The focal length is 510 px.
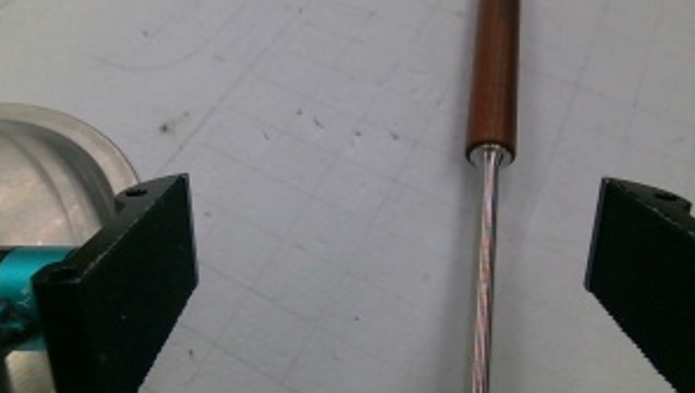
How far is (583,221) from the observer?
0.179 metres

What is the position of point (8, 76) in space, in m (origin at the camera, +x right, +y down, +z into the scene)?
(-0.143, -0.051, 0.210)

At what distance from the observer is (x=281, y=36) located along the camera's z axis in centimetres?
22.5

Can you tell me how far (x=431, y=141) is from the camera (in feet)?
0.642

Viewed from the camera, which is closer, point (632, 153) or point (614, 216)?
point (614, 216)

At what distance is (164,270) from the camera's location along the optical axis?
0.089 metres

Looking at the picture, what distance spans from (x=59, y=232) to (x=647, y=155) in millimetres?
215

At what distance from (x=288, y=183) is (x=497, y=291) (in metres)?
0.080

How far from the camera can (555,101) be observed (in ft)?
0.682

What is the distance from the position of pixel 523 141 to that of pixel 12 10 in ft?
0.780

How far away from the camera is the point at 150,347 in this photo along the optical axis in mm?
83

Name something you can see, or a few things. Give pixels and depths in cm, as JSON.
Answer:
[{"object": "wooden handle", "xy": [492, 47], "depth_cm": 19.9}, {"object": "shaft", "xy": [483, 284], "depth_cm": 15.8}]

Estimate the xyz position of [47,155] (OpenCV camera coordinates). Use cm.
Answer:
(-10.9, -1.5, 18.2)

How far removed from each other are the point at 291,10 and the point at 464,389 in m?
0.178

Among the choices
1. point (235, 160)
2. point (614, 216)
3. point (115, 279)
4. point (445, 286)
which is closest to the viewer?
point (115, 279)

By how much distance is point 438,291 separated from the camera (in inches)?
6.47

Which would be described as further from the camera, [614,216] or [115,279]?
[614,216]

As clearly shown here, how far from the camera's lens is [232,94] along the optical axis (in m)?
0.206
